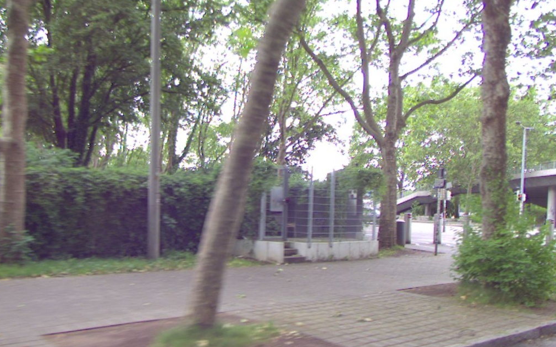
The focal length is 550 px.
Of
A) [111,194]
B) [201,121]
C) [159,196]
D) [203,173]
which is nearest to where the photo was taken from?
[111,194]

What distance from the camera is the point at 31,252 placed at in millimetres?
11106

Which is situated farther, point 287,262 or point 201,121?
point 201,121

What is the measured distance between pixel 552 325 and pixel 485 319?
100 centimetres

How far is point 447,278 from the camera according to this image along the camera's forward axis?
12791mm

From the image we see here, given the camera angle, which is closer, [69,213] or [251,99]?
[251,99]

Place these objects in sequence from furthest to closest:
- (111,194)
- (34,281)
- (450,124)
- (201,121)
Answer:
(450,124) > (201,121) > (111,194) > (34,281)

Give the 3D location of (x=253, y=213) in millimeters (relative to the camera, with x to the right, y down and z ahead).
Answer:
(-711, 1104, 15518)

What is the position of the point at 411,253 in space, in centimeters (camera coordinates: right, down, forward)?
(445, 264, 1920)

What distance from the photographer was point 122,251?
1371cm

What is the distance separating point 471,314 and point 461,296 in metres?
1.57

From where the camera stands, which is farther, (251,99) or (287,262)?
(287,262)

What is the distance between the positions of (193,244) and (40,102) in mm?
11142

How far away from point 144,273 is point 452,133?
187ft

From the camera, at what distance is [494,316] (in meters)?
8.67

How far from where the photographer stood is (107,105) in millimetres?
25815

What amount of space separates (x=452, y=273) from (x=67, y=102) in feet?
56.0

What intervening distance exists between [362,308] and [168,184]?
25.3 feet

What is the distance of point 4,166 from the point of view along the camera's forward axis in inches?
422

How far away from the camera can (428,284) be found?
11671mm

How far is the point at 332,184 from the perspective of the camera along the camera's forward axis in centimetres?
1612

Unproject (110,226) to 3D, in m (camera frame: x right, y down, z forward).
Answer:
(-4.36, 1.31, 13.69)

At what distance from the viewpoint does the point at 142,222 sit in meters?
14.2
